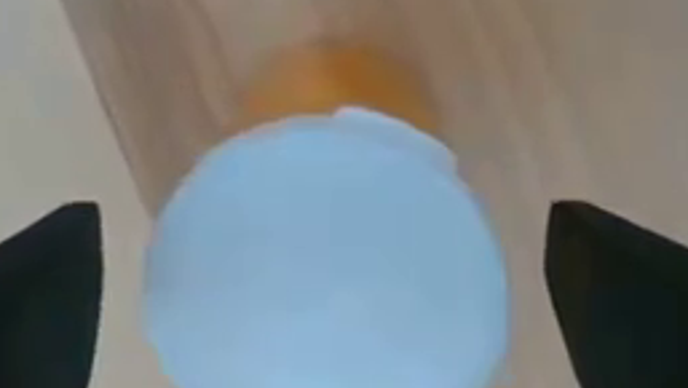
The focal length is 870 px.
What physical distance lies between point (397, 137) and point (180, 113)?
2.89 inches

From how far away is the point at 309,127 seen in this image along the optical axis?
4.23 inches

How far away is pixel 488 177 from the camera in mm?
176

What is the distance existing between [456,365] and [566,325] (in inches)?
0.58

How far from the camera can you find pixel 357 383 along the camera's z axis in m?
0.12

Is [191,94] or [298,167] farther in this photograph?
[191,94]

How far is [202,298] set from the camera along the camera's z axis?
113 millimetres

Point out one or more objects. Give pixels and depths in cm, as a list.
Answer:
- white round cap (322, 284): 11.1 cm

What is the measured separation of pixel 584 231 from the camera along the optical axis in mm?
101

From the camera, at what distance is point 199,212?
0.11 m

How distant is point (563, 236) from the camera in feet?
0.35

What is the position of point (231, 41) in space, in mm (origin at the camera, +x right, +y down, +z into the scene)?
(-22, -30, 166)

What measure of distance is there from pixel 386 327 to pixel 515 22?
7.7cm

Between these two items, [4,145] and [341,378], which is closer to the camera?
[341,378]

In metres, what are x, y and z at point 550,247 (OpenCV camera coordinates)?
(0.025, 0.006, 0.113)

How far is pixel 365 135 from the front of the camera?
0.11 meters

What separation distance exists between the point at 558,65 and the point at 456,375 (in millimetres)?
76
